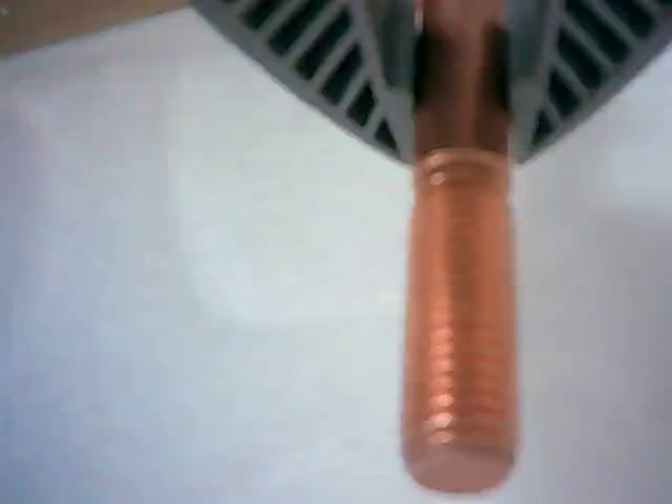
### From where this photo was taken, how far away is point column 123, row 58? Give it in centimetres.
11.2 centimetres.

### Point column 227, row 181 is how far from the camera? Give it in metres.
The depth is 0.135 metres.

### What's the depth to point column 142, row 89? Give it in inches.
About 4.6 inches from the camera.

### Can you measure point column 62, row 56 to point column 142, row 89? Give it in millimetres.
It comes to 19 millimetres.

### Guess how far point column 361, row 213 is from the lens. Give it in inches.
Looks like 5.5 inches.

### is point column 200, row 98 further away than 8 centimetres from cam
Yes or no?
Yes

